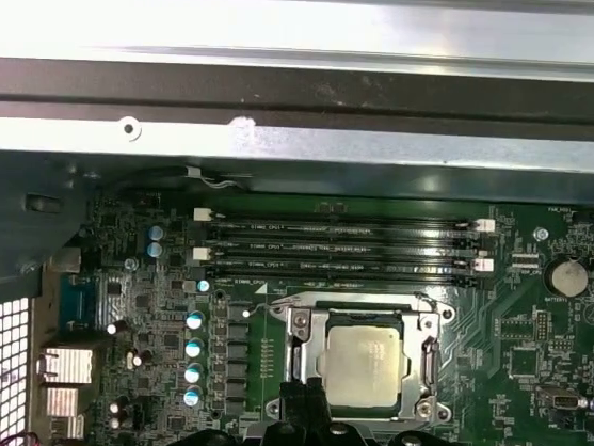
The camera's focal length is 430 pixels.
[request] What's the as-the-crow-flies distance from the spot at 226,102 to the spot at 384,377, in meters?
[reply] 0.187
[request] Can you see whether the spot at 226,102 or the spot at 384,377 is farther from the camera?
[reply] spot at 384,377
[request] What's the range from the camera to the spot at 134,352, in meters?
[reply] 0.224
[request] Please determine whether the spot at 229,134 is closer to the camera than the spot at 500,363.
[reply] Yes
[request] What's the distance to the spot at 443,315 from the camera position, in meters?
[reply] 0.236
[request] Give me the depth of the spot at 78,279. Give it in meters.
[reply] 0.222
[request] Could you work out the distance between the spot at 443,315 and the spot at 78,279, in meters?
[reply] 0.201
